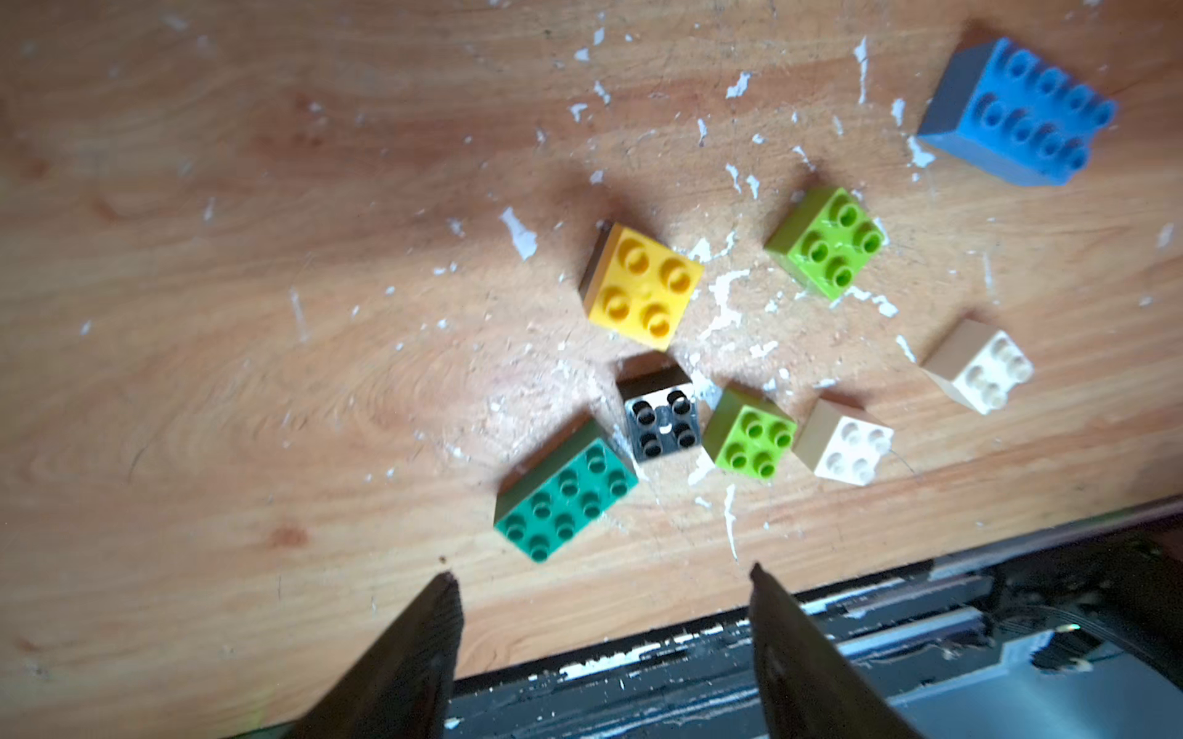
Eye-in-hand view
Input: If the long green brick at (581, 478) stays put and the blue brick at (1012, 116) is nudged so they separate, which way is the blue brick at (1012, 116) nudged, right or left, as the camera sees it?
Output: Right.
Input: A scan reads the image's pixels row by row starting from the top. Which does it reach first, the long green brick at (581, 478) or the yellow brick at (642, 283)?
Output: The yellow brick.
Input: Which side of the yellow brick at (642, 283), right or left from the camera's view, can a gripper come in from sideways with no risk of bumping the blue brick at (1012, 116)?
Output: Left.
